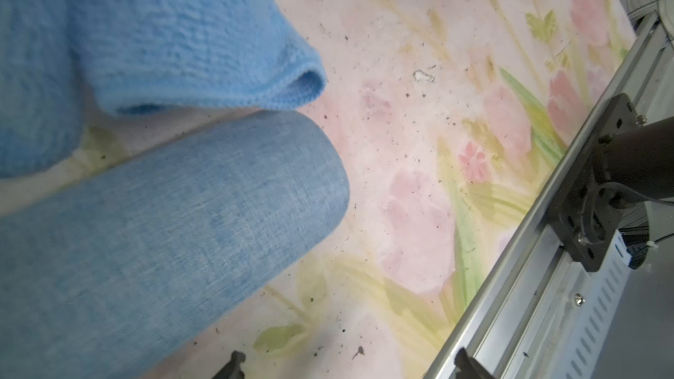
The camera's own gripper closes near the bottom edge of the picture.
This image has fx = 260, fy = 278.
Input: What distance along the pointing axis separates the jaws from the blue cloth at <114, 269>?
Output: approximately 1.0 cm
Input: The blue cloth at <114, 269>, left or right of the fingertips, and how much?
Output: 7.9 cm to the left
